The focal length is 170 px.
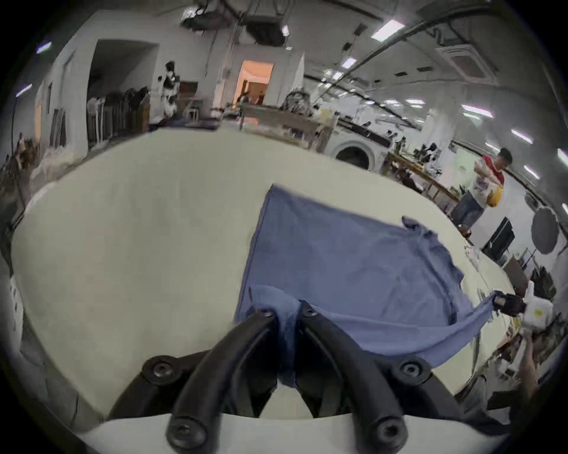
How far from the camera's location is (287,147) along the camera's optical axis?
2.884 ft

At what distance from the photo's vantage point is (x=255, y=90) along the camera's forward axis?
4.663m

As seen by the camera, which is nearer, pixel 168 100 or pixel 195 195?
pixel 195 195

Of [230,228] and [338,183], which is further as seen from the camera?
[338,183]

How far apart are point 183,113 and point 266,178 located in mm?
4152

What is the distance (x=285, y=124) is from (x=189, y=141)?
1.141m

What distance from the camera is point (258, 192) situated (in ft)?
1.301

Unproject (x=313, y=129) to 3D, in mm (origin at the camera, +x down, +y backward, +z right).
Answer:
(-947, -1425, 276)

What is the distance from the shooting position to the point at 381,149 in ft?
4.315

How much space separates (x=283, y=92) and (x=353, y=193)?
19.994 ft

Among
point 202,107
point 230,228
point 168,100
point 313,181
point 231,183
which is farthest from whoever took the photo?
point 202,107

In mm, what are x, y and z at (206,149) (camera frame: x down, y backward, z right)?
(-287, -533, -284)

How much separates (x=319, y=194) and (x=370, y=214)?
0.584 ft

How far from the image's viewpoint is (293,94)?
4.287 ft

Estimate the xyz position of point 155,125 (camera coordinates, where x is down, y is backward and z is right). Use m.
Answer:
(-2.022, -2.262, -2.537)

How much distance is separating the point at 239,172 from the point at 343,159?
4.336 ft

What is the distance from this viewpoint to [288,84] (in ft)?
14.552

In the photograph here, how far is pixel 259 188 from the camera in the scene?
16.23 inches

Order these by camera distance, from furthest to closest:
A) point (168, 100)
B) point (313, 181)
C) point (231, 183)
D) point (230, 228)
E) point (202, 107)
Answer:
point (202, 107)
point (168, 100)
point (313, 181)
point (231, 183)
point (230, 228)

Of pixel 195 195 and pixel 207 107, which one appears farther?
pixel 207 107

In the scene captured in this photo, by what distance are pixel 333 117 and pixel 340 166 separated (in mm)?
794

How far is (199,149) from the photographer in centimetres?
52.2

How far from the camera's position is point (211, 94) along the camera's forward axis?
13.317 feet
